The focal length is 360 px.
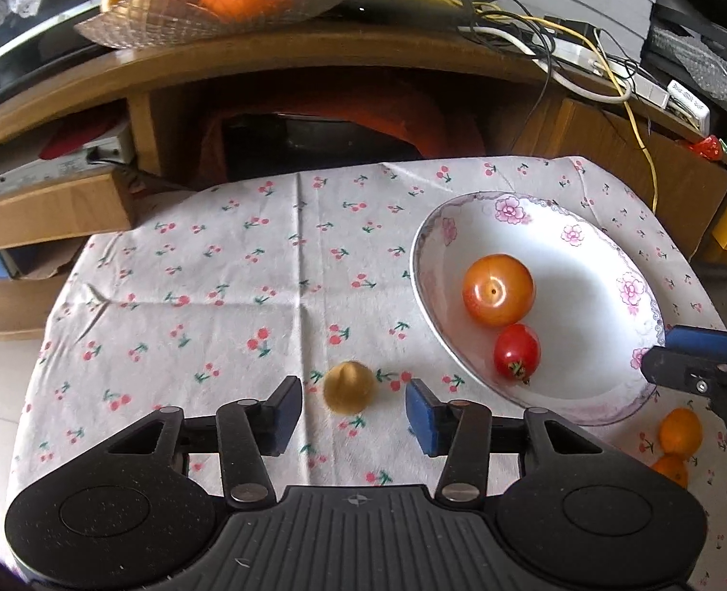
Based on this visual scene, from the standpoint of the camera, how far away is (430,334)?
8.25 inches

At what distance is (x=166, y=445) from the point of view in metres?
0.071

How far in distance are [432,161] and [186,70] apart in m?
0.229

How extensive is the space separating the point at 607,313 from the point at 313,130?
0.324 meters

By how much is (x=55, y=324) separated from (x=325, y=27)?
0.307 metres

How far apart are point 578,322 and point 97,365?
1.026 ft

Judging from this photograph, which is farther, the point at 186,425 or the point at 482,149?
the point at 482,149

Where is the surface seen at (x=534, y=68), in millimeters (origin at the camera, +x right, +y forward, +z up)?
(155, 250, 206)

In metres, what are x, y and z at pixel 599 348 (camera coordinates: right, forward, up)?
(0.157, 0.199, -0.034)

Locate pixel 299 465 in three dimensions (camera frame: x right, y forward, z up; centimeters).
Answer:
(-3.0, 15.4, -8.0)

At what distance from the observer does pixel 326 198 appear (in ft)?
0.945

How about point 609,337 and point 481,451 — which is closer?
point 481,451

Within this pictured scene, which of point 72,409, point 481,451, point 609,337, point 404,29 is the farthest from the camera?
point 404,29

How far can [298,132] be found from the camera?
0.350 metres

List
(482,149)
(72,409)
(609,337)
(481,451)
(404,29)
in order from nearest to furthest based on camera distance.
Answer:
(481,451)
(72,409)
(609,337)
(404,29)
(482,149)

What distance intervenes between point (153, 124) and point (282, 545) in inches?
12.48

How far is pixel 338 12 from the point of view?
0.952ft

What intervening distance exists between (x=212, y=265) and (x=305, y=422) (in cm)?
13.0

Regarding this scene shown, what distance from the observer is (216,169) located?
0.311 m

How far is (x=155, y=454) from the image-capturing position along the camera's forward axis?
0.215 ft

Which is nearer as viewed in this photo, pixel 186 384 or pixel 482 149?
pixel 186 384

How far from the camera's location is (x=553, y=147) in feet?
1.095

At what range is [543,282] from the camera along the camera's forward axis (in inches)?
9.23
